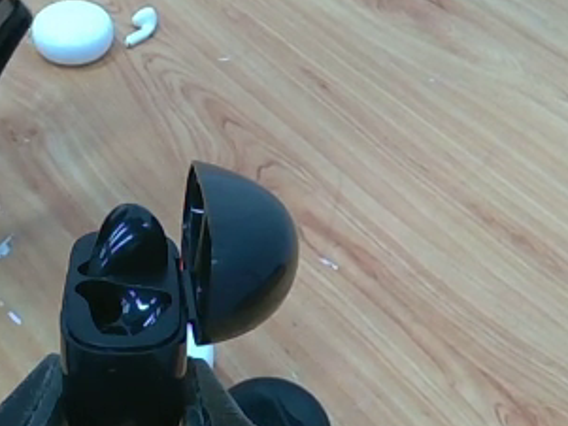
* **farther item, the surface at (282,296) vs the surface at (276,95):** The surface at (276,95).
* **farther item, the surface at (210,276) vs the surface at (293,29):** The surface at (293,29).
* **line length the surface at (276,95) to the surface at (251,198):** 0.33 m.
* **depth of the surface at (251,198):** 0.12 m.
* **the surface at (219,181) camera depth:** 0.12 m.
* **point-to-point distance the surface at (104,396)–the surface at (219,181):** 0.04 m.
